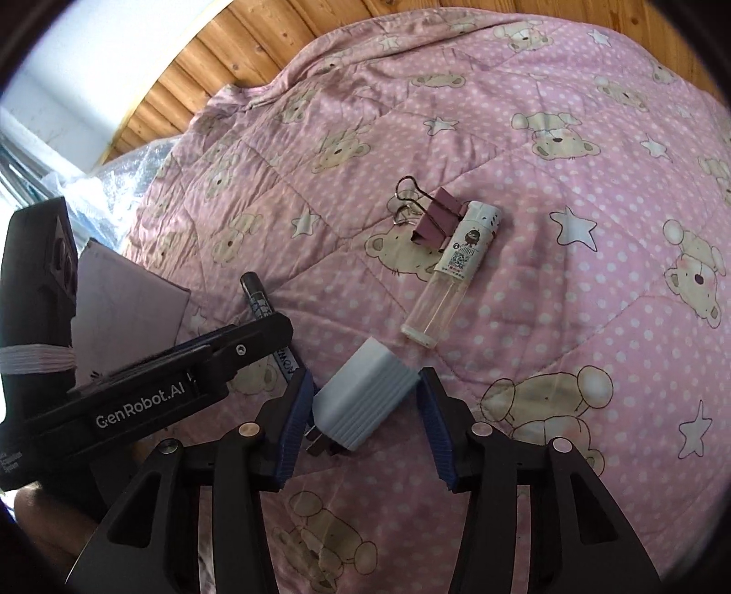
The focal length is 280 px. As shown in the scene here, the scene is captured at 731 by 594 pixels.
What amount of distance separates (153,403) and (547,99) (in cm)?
29.6

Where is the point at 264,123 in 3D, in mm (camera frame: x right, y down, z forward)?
(-122, -227, 288)

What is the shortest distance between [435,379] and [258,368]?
11.4 cm

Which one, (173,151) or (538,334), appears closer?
(538,334)

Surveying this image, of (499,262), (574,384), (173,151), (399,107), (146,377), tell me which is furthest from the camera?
(173,151)

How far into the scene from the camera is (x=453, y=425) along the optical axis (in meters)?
0.079

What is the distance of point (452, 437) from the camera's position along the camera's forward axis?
0.074 m

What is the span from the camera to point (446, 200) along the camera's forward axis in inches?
5.59

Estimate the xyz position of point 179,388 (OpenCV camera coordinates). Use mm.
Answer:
(-58, 27, 74)

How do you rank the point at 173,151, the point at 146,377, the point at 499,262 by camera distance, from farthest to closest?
the point at 173,151, the point at 499,262, the point at 146,377

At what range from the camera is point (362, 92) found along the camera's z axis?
0.237 metres

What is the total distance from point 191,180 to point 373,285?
1.275 feet

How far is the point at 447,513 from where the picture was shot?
0.301ft

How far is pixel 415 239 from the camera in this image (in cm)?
15.1

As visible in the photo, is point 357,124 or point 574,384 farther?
point 357,124

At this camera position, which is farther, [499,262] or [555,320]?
[499,262]

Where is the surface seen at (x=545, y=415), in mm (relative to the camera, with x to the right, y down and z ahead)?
(75, 46, 91)

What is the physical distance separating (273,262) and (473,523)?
0.195 m

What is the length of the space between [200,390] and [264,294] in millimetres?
103

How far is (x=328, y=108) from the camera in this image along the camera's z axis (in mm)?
249

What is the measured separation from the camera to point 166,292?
8.59 inches

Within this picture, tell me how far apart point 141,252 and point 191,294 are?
0.785 feet

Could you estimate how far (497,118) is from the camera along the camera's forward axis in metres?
0.157
